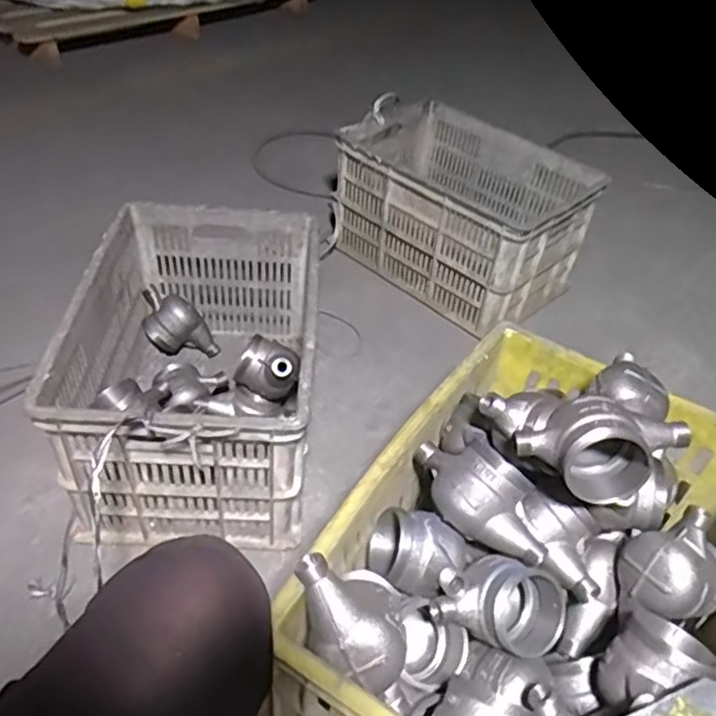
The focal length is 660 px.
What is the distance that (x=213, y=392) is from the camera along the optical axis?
1047mm

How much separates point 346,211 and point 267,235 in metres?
0.351

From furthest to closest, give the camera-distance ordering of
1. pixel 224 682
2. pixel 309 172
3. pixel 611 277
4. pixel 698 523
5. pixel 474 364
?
pixel 309 172, pixel 611 277, pixel 474 364, pixel 698 523, pixel 224 682

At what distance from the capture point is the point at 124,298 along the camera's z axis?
103.3 centimetres

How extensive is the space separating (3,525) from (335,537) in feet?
1.913

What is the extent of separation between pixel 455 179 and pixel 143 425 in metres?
1.009

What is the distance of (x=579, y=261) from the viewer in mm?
1468

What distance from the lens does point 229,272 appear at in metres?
1.149

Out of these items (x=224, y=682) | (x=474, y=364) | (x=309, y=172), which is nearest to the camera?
(x=224, y=682)

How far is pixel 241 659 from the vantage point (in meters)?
0.399

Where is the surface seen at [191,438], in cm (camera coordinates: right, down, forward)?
(-18.8, 9.0, 73.8)

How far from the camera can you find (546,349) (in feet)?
2.680

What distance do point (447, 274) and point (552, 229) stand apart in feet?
0.683

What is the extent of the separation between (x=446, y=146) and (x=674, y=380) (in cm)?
69.2

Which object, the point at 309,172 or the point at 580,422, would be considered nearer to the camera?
the point at 580,422

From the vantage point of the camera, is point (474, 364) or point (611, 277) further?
point (611, 277)

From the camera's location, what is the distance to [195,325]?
3.716 ft

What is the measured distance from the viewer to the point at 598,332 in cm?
137.4

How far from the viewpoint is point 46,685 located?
374 millimetres

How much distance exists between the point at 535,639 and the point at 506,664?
0.122ft

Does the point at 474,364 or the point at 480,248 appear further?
the point at 480,248

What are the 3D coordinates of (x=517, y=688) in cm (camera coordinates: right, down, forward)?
(14.5, 29.9, 59.1)

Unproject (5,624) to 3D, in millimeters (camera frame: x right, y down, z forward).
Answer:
(-441, 333, 816)
